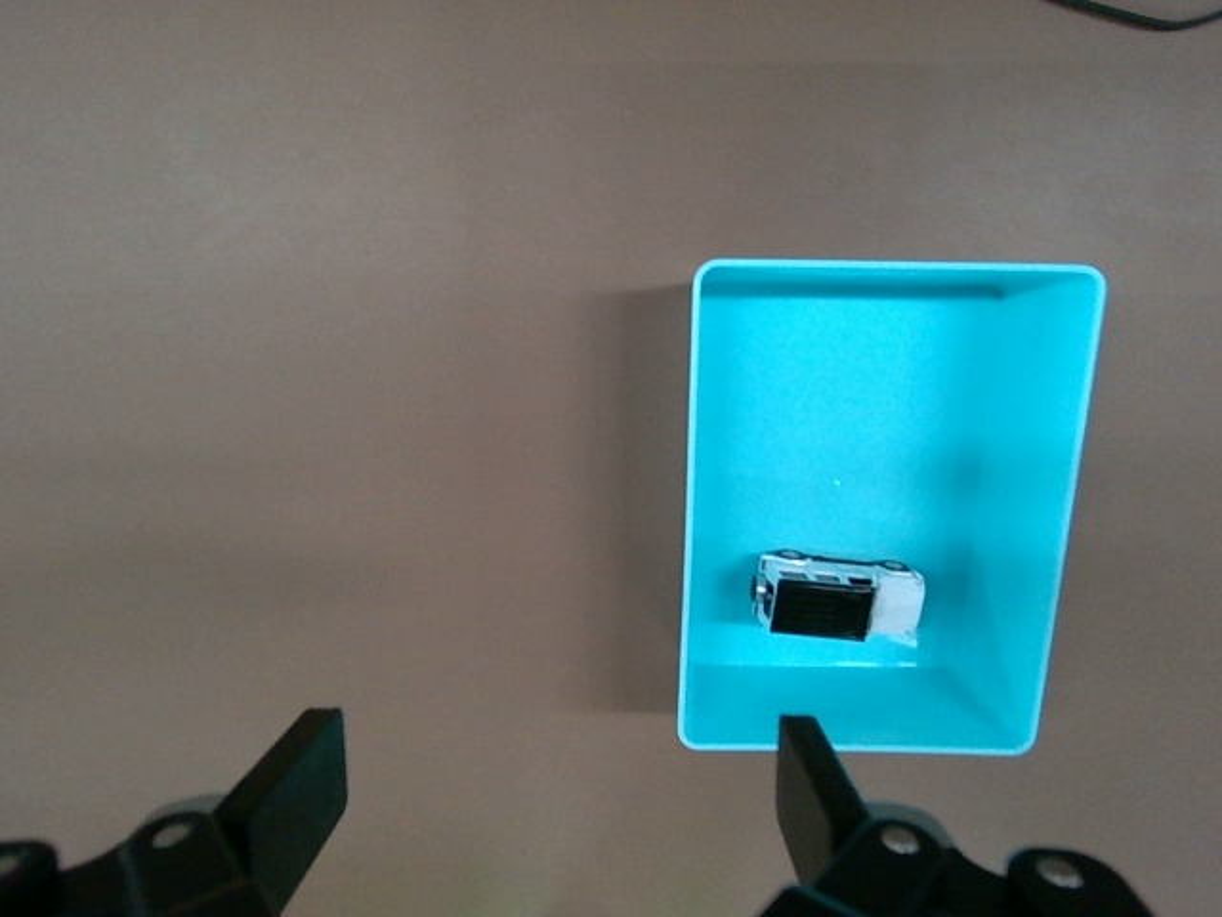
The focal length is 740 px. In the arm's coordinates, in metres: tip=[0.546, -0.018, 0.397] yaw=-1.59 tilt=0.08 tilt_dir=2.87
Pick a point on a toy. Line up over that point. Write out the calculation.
Toy: at (837, 595)
Spot straight below the gripper: (606, 442)
Error right in the image ≈ 0.158 m
Error up in the image ≈ -0.097 m
Image right, in the arm's axes = (cos(yaw), sin(yaw)) = (cos(-1.59), sin(-1.59)) = (-0.019, -1.000)
Image up, in the arm's axes = (-sin(yaw), cos(yaw)) = (1.000, -0.019)
Move = error right × image right + error up × image up = 0.158 × (-0.019, -1.000) + (-0.097) × (1.000, -0.019) = (-0.100, -0.156) m
New position = tip + move = (0.546, -0.018) + (-0.100, -0.156) = (0.446, -0.174) m
Distance to move = √((-0.100)² + (-0.156)²) = 0.185 m
Lined up already (within 0.02 m)? 0.185 ≥ 0.02, so no
